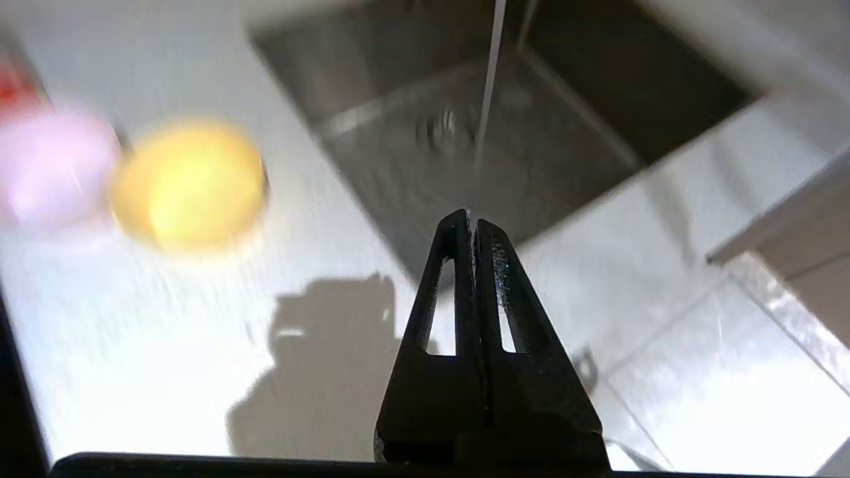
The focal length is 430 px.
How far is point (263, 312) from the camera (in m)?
0.355
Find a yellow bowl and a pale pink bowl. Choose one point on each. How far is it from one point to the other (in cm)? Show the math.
Yellow bowl: pixel (187, 193), depth ≈ 40.4 cm
Pale pink bowl: pixel (60, 150), depth ≈ 40.6 cm
Offset across the image ≈ 13.0 cm
Depth offset = 40.6 - 40.4 = 0.2 cm
Distance = √(offset across the image² + depth offset²) = √(13.0² + 0.2²) = 13.0 cm
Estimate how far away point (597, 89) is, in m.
0.725
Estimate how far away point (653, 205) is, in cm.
43.1
